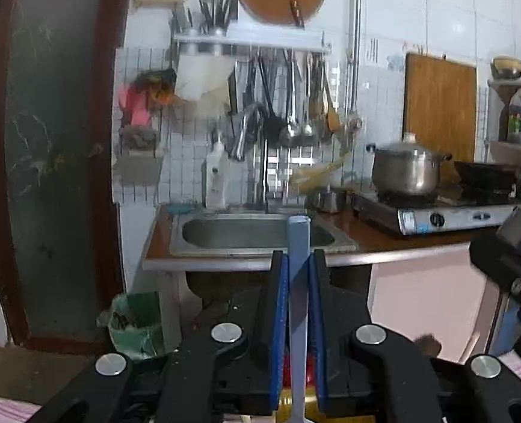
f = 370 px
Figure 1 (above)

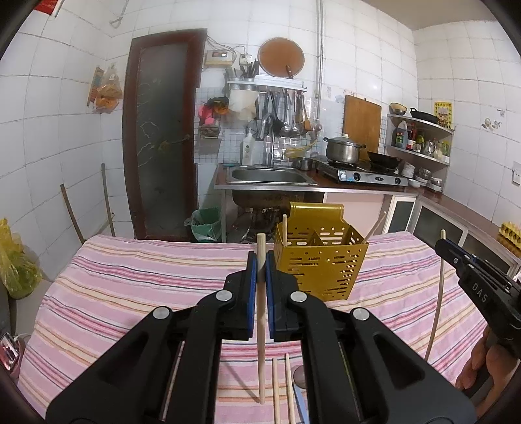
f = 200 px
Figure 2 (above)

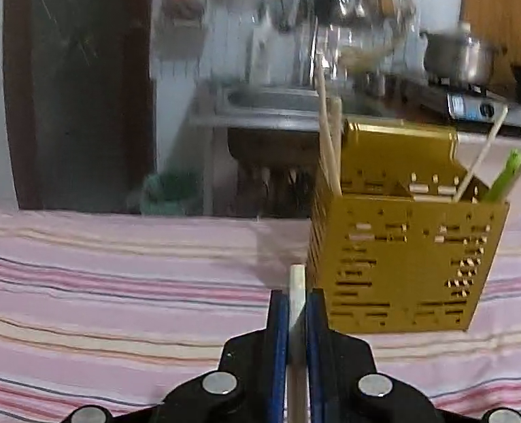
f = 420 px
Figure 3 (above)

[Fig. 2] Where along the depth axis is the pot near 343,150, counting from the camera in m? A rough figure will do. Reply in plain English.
The depth is 1.2m.
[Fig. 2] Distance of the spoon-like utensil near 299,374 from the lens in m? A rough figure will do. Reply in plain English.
Close to 0.2m.
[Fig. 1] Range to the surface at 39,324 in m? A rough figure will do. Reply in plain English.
About 1.5m from the camera.
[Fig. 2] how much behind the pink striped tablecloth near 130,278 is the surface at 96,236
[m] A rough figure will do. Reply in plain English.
That's about 0.1m.
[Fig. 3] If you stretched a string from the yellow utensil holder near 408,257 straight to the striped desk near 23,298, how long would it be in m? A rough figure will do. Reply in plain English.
Looks like 0.3m.
